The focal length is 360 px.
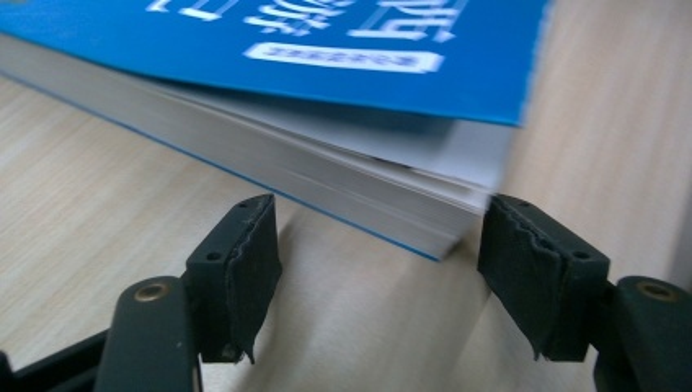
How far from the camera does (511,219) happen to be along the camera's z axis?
78 mm

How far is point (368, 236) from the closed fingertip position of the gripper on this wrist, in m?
0.006

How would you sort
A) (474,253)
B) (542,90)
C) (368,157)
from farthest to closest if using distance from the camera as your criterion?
(542,90)
(474,253)
(368,157)

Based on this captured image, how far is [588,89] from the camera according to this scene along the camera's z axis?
0.460ft

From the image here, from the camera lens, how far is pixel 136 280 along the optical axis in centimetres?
10.8

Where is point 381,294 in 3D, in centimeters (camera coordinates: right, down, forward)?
(1.0, 3.0, 10.6)

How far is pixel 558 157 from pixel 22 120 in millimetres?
200

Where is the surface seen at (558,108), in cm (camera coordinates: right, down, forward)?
(8.2, -3.4, 13.6)

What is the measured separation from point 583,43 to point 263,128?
0.470 ft

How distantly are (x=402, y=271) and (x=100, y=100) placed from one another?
0.12 metres

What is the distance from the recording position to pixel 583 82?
0.14 metres

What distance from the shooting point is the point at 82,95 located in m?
0.13

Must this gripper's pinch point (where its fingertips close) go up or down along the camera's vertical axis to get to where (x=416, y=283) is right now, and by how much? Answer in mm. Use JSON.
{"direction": "down", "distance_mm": 19}

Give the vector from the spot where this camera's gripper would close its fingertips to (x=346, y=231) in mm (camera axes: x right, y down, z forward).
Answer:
(-9, 4, 2)

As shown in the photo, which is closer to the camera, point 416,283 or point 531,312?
point 531,312

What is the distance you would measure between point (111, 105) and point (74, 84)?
0.01m

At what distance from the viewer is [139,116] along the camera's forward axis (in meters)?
0.12

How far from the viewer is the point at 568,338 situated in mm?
65

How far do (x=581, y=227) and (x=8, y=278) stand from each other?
7.14 inches

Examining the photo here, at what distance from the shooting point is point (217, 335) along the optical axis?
2.63 inches

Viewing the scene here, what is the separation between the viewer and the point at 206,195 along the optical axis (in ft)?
0.40

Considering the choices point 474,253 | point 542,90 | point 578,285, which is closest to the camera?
point 578,285

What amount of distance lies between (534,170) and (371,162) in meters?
0.07

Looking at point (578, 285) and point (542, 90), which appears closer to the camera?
point (578, 285)

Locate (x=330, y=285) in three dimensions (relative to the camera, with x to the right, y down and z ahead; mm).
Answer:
(-5, 27, 108)

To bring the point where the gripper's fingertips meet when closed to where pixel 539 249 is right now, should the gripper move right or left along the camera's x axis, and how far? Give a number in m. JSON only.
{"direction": "right", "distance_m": 0.028}

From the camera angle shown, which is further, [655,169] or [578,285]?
[655,169]
